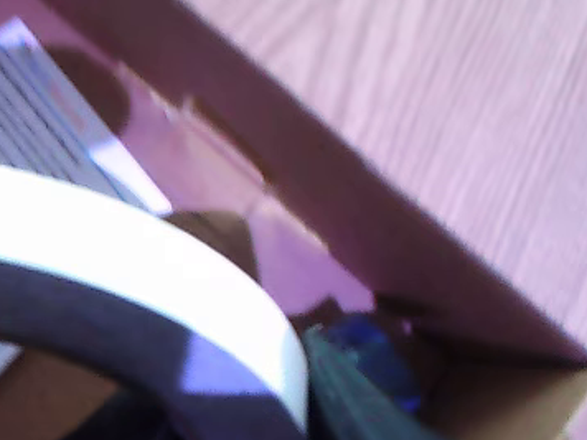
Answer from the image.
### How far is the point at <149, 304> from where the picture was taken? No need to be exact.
8 cm

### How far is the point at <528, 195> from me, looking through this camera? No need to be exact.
25 cm

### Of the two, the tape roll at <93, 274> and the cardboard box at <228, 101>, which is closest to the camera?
the tape roll

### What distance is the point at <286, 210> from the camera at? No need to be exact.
23 cm

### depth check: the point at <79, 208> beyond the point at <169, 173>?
no

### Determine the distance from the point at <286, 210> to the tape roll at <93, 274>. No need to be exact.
16 cm

